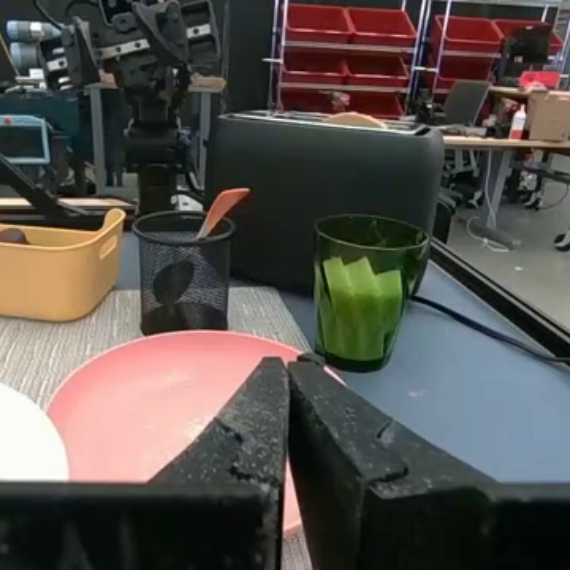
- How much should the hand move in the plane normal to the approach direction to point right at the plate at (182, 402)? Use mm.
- left: 46 mm and down: 159 mm
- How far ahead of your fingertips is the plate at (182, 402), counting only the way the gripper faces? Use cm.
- 22.9 cm
